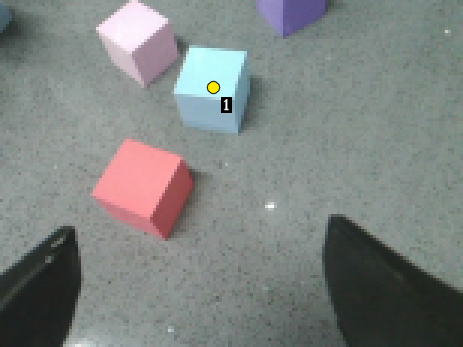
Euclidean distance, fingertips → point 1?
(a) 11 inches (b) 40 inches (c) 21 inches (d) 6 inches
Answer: a
